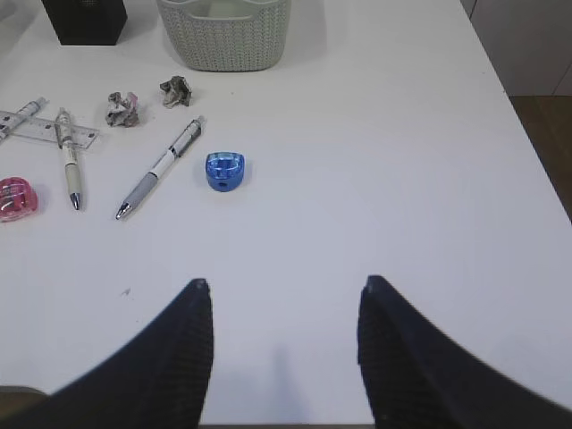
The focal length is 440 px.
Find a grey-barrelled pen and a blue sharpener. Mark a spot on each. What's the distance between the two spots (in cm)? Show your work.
Grey-barrelled pen: at (193, 130), depth: about 46.5 cm
Blue sharpener: at (225, 165), depth: about 42.5 cm
Offset across the image: about 5.7 cm
Depth offset = 46.5 - 42.5 = 4.0 cm
Total distance = sqrt(offset across the image^2 + depth offset^2) = sqrt(5.7^2 + 4.0^2) = 7.0 cm
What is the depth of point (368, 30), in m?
0.597
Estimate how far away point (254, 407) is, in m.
0.306
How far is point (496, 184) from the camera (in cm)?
42.7
